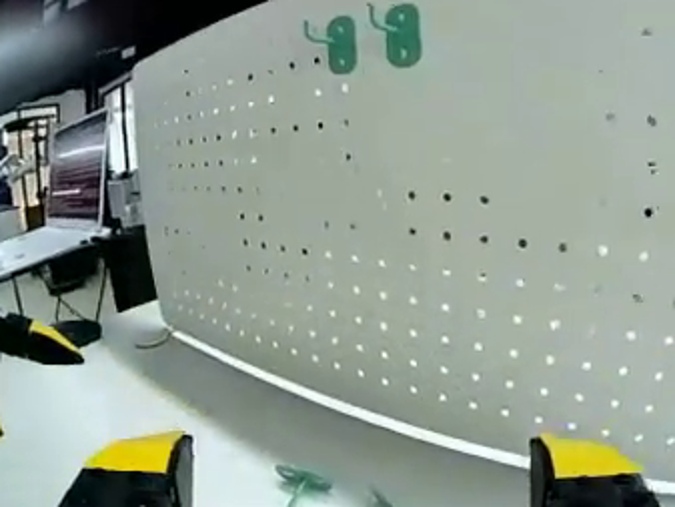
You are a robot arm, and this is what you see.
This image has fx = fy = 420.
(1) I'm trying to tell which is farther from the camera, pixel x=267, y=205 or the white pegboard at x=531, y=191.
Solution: Pixel x=267, y=205.
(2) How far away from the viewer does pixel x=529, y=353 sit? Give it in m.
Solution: 0.258 m.
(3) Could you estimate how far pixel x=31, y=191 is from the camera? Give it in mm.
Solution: 3664 mm.
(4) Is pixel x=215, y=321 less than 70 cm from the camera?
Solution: Yes.
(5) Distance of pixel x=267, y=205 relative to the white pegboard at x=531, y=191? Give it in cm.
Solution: 22.7 cm.
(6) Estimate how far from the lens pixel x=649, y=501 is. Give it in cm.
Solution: 5.5 cm.
